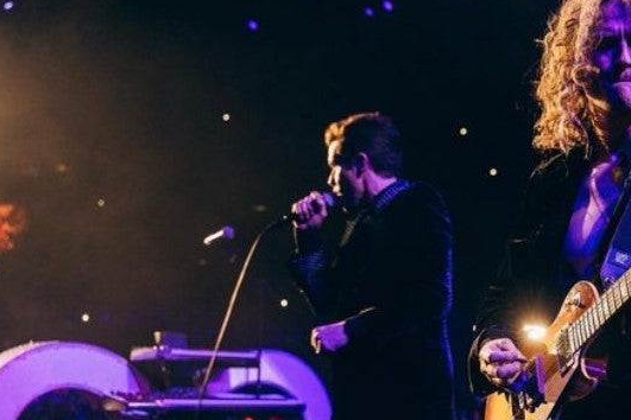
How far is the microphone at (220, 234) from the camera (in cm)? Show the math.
Edges: (202, 241), (235, 230)
Physical span across the view ≈ 19.0 cm
Apparent span = √((235 - 202)² + (241 - 230)²) = 35 px
Focal length ≈ 860 px
Distance from the camera = focal length × physical span / apparent span = 860 × 19.0 / 35 = 466.9 cm
